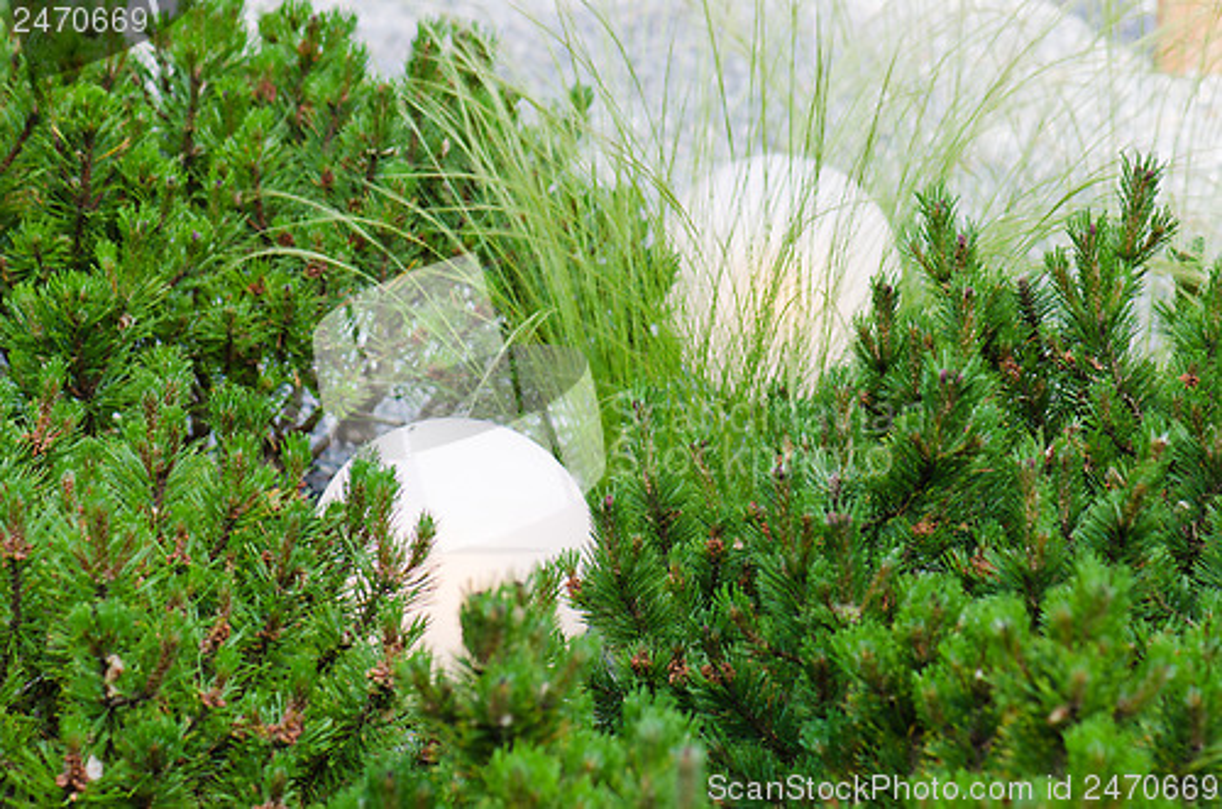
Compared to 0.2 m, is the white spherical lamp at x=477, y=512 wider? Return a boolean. true
